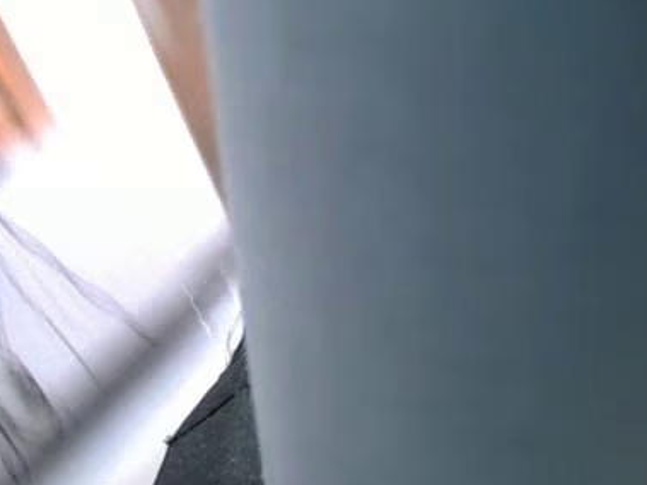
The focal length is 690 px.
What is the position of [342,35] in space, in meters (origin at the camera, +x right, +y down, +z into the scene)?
(0.001, -0.013, 0.045)

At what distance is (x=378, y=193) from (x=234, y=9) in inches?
0.67

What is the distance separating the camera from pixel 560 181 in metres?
0.04

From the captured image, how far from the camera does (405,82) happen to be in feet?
0.14

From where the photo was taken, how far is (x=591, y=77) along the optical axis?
0.131ft

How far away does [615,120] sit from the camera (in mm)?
40

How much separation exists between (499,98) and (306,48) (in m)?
0.01

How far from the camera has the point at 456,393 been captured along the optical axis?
0.05 m

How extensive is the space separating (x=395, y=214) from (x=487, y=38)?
1.3 cm

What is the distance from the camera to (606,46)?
3.9cm

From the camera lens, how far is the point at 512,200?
4.4 centimetres

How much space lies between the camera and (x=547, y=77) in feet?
0.13

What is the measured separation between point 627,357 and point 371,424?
0.065 ft

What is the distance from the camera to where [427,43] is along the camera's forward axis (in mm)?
42

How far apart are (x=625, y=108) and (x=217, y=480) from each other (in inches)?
1.98

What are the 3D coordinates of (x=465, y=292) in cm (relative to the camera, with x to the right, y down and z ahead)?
(1.0, 0.3, 4.7)

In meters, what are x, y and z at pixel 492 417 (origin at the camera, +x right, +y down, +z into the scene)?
(0.012, 0.013, 0.050)
